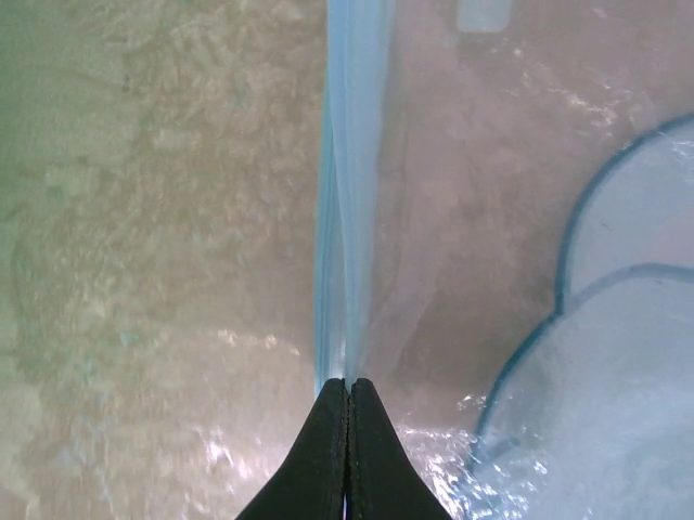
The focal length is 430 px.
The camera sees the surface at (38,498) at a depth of 0.13 metres.
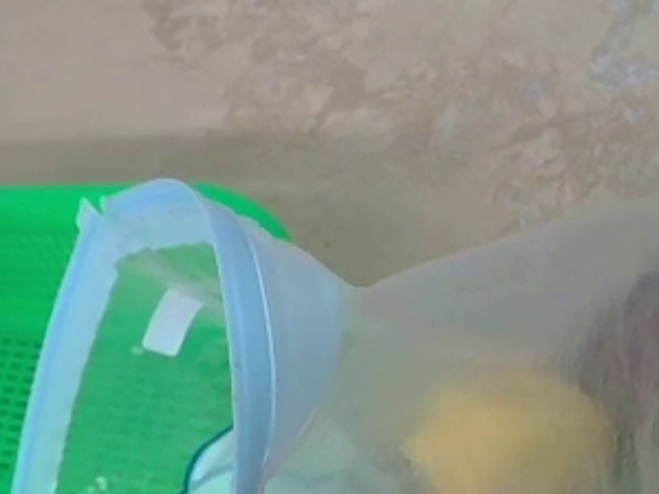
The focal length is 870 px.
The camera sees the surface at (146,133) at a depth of 0.50 metres.
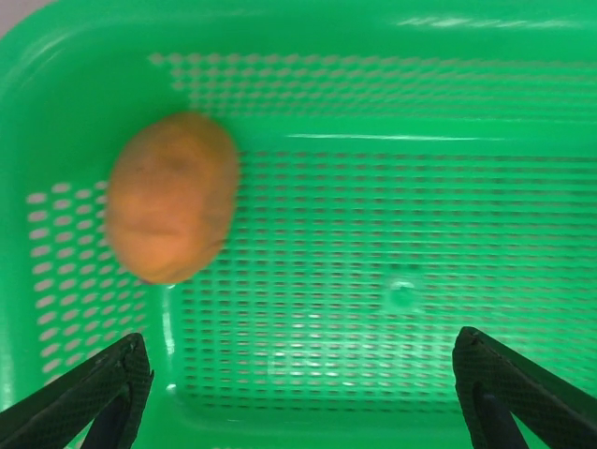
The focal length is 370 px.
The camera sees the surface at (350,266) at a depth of 0.23 metres.
